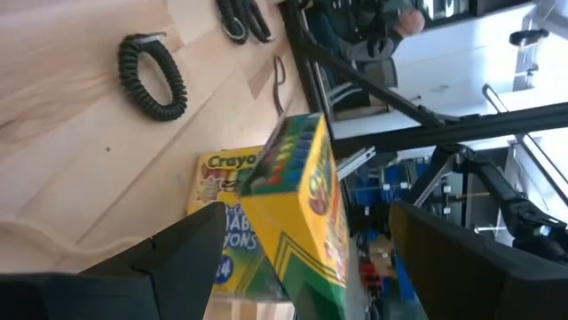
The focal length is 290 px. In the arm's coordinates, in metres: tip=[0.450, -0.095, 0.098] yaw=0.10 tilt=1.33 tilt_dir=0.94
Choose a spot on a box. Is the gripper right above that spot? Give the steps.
Box: pixel (247, 280)
Spot straight below the gripper: (106, 234)
Error right in the image ≈ 0.049 m
Error up in the image ≈ -0.020 m
Image right, in the arm's axes = (cos(yaw), sin(yaw)) = (cos(0.10), sin(0.10)) = (0.995, 0.100)
Image up, in the arm's axes = (-sin(yaw), cos(yaw)) = (-0.100, 0.995)
Move = error right · image right + error up · image up = 0.049 · (0.995, 0.100) + (-0.020) · (-0.100, 0.995) = (0.051, -0.015) m
Target = tip + move = (0.450, -0.095) + (0.051, -0.015) = (0.501, -0.110) m
Distance to move = √(0.051² + (-0.015)²) = 0.053 m
Lined up (within 0.02 m)? 0.053 ≥ 0.02, so no
